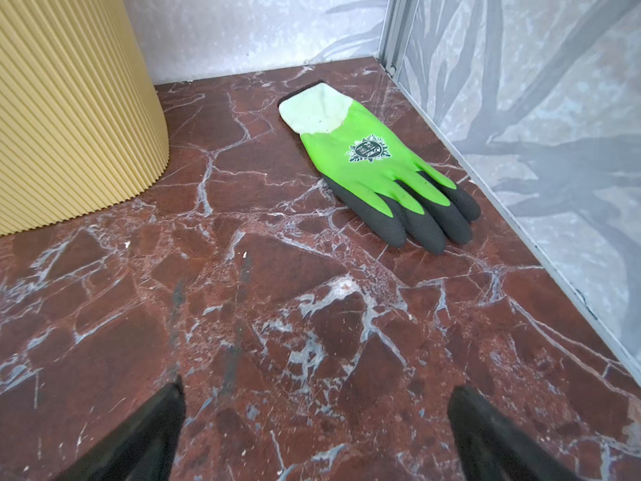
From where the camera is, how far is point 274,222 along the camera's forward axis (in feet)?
0.819

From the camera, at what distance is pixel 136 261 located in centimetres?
22.1

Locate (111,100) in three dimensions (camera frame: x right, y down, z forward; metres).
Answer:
(-0.156, -0.097, 0.197)

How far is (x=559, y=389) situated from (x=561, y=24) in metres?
0.286

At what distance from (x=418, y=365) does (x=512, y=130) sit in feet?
0.896

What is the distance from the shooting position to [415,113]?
351mm

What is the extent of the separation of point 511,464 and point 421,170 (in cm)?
23.7

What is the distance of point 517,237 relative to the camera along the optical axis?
25.5 centimetres

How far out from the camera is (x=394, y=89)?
377 mm

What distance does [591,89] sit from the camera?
0.785ft

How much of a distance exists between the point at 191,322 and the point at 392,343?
14.8 centimetres

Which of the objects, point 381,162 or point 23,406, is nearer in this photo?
point 23,406

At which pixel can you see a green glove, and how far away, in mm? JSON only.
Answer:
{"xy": [367, 162], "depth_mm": 268}

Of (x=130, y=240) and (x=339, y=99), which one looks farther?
(x=339, y=99)

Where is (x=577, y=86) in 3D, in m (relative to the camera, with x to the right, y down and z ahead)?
(0.227, -0.128, 0.248)

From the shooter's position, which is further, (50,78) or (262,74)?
(262,74)

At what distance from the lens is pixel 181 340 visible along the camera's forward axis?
0.626 feet

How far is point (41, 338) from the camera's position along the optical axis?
0.186 meters
